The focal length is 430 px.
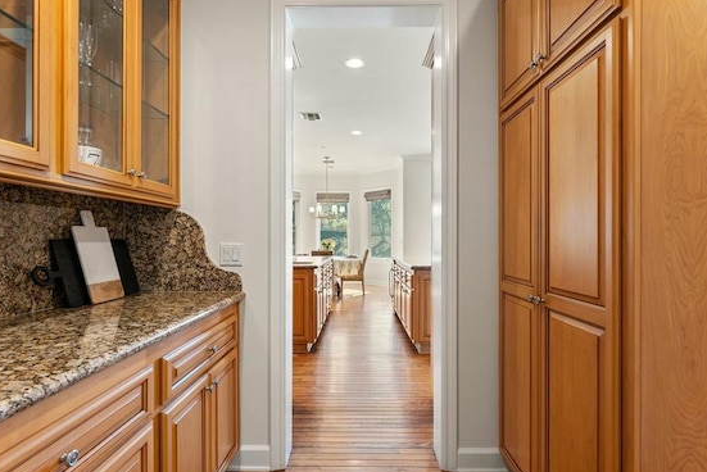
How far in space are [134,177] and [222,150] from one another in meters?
0.55

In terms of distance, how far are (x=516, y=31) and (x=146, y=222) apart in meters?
1.92

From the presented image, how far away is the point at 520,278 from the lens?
1.77 m

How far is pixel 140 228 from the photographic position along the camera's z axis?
2.15m

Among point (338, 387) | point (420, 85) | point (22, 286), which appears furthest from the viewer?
point (420, 85)

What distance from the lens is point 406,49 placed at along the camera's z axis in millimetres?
3714

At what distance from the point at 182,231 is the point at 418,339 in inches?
109

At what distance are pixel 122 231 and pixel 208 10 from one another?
3.83ft

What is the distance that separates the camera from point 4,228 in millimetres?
1454

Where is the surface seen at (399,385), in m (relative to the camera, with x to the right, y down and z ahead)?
(0.36, 1.16, 3.28)

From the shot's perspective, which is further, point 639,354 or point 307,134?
point 307,134

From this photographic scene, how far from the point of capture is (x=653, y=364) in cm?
103

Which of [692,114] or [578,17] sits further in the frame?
[578,17]

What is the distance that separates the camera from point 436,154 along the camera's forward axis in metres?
2.18

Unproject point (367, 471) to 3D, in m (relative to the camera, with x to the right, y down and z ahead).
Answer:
(0.07, 1.16, 2.06)

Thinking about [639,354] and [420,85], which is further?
[420,85]

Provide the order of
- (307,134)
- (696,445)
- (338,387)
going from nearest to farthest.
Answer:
(696,445) < (338,387) < (307,134)

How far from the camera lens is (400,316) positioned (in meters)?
5.47

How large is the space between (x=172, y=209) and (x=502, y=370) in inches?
69.6

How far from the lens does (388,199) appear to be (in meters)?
9.72

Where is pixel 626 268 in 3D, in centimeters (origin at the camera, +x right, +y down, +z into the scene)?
(70, 8, 109)

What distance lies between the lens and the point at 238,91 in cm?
213

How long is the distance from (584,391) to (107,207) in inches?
82.4
